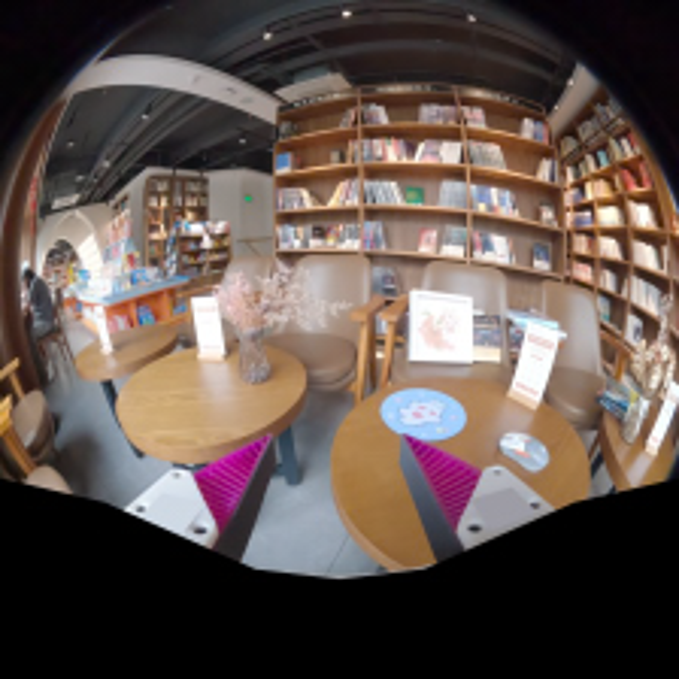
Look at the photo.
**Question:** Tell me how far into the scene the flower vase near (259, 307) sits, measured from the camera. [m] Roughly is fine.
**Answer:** Close to 0.61 m.

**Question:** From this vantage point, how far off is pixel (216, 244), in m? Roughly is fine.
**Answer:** The camera is 5.05 m from pixel (216, 244).

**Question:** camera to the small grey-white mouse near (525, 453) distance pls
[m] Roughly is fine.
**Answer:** 0.38 m from the camera.

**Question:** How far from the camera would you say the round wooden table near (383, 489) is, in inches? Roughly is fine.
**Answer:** 15 in or so.

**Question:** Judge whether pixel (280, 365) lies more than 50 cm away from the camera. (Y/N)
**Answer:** Y

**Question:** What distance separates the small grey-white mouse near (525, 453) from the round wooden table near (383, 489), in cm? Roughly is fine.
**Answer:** roughly 29 cm

